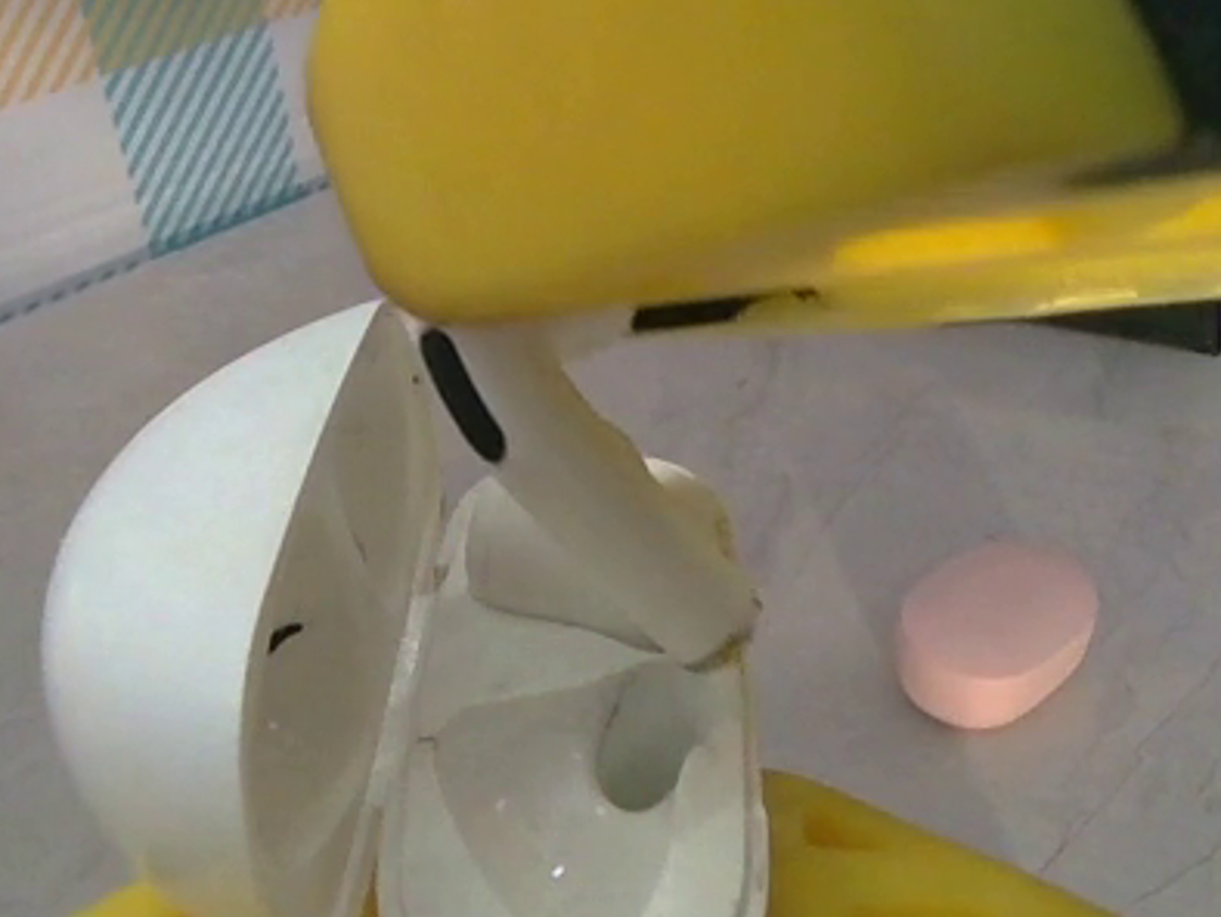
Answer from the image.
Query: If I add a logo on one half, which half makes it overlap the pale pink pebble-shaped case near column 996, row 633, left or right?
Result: Right.
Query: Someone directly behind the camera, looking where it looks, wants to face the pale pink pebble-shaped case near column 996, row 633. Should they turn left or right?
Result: Right.
